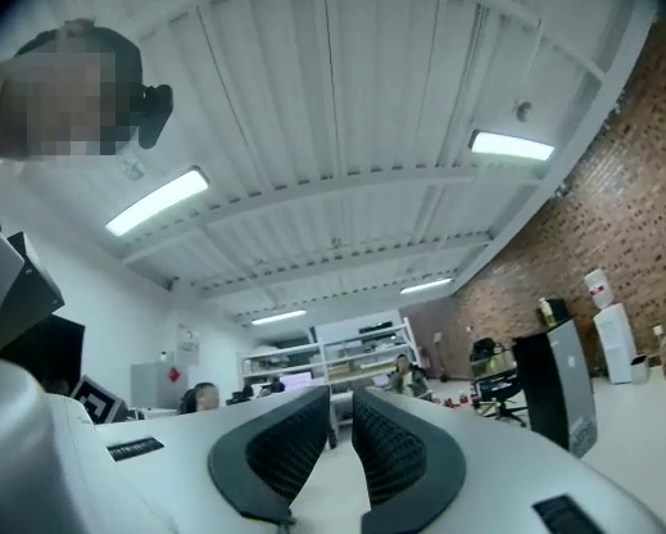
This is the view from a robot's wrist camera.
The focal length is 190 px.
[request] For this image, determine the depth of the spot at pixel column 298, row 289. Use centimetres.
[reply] 544
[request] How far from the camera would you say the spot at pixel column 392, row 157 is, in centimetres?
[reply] 244
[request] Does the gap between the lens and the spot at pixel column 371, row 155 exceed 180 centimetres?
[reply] Yep
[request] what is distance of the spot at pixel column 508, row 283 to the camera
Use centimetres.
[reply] 383
